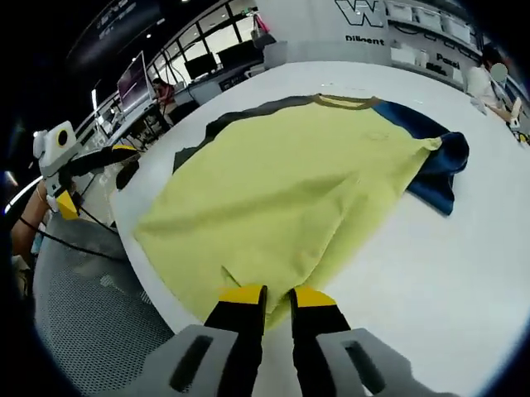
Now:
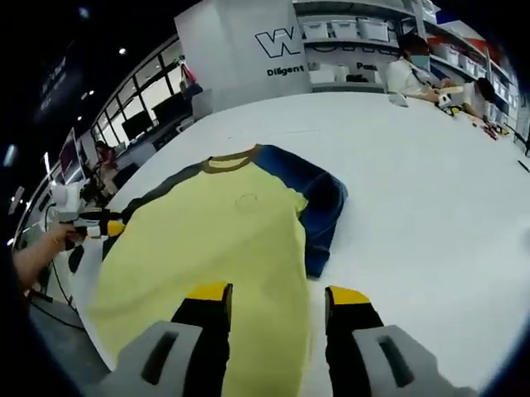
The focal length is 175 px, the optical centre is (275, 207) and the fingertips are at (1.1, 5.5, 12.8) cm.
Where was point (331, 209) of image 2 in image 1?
[460, 161]
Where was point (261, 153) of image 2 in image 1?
[380, 104]
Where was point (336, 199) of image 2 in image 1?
[466, 157]
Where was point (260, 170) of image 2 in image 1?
[382, 118]
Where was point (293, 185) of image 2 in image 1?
[418, 137]
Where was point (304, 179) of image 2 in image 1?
[428, 134]
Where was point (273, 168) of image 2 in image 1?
[396, 119]
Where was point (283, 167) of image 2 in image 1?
[405, 121]
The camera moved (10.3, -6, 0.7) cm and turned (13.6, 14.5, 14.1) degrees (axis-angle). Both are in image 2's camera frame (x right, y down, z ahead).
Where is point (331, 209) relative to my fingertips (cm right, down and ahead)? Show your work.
In image 1: (460, 161)
Lens distortion: too large to triangulate
Depth by eye ≈ 14.6 cm
Right of the camera ≈ 4.9 cm
Down from the camera ≈ 0.2 cm
Offset = (right, down, depth) − fingertips = (4.9, 0.2, 14.6) − (1.1, 5.5, 12.8) = (3.8, -5.3, 1.8) cm
Between the fingers? no
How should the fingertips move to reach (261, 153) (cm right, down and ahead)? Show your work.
In image 1: (380, 104)
Lens distortion: too large to triangulate
Depth by eye ≈ 30.9 cm
Right of the camera ≈ -2.6 cm
Down from the camera ≈ -9.9 cm
Offset = (right, down, depth) − fingertips = (-2.6, -9.9, 30.9) − (1.1, 5.5, 12.8) = (-3.7, -15.4, 18.1) cm
Between the fingers? no
